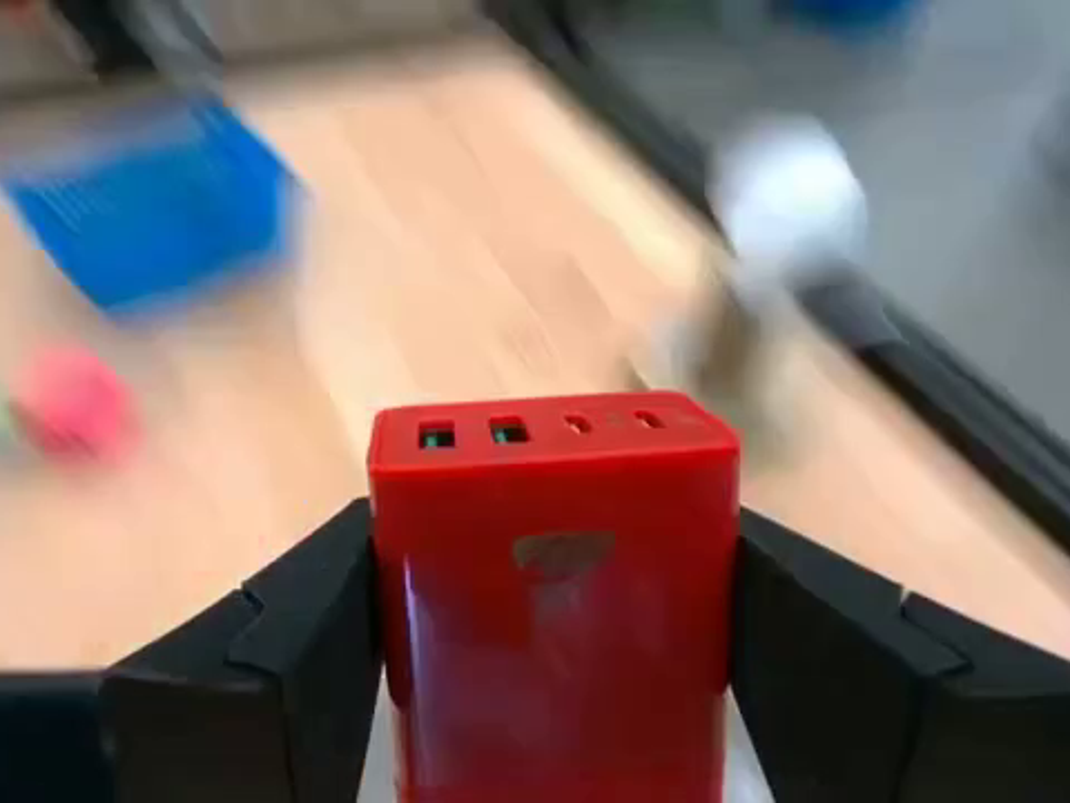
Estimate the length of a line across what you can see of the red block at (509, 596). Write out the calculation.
Real size: about 4.4 cm
Edges: (380, 596), (730, 596)
Size in pixels = 730 - 380 = 350 px
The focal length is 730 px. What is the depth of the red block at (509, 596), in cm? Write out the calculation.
Distance = focal length * real size / size in pixels = 730 * 4.4 / 350 = 9.2 cm
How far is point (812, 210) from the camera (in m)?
0.30
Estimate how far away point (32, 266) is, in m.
0.47
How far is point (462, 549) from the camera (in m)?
0.08
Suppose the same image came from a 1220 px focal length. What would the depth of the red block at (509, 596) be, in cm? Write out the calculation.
Distance = focal length * real size / size in pixels = 1220 * 4.4 / 350 = 15.3 cm
